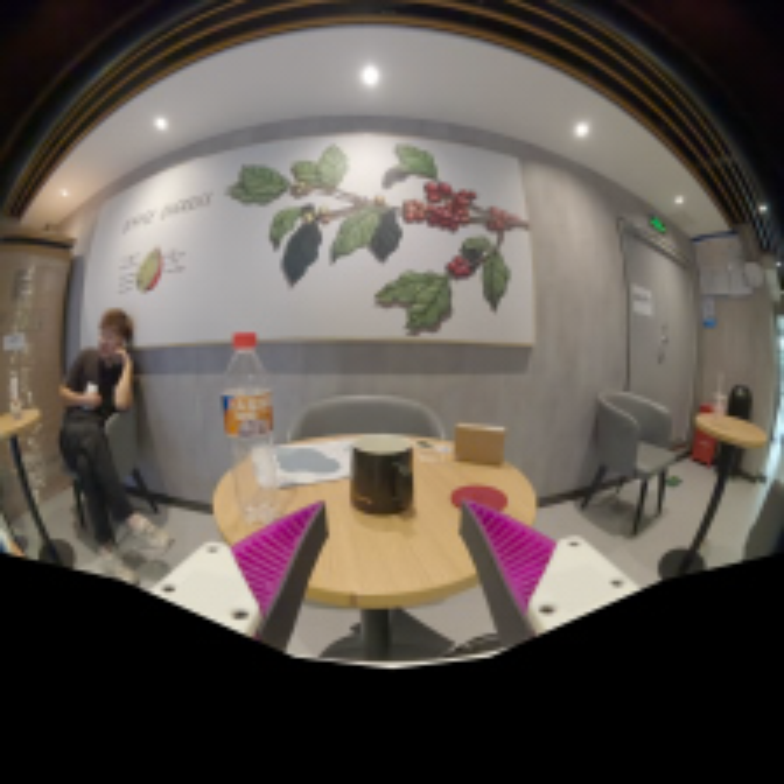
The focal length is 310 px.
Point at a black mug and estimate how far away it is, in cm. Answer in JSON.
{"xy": [383, 474], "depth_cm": 40.1}
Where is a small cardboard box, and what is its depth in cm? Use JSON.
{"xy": [470, 442], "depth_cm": 60.5}
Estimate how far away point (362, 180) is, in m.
1.320
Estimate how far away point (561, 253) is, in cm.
153.7
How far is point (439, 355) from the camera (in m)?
1.547
